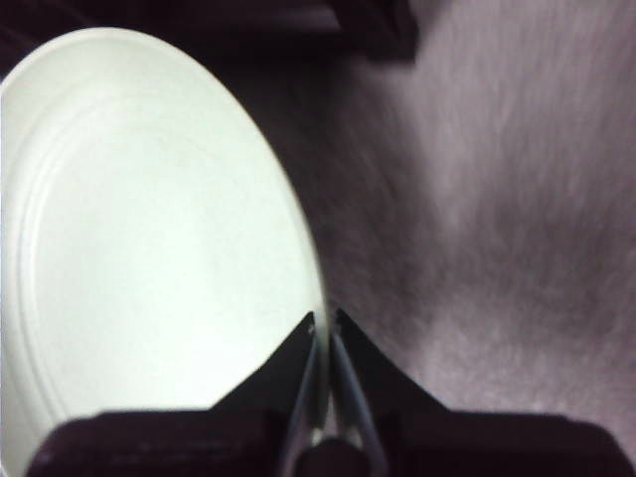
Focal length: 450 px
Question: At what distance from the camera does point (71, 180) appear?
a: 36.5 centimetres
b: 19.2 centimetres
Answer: b

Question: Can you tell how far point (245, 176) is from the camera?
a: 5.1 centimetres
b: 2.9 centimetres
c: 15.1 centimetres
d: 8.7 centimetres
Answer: c

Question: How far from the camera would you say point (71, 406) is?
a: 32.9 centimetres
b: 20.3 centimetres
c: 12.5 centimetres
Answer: b

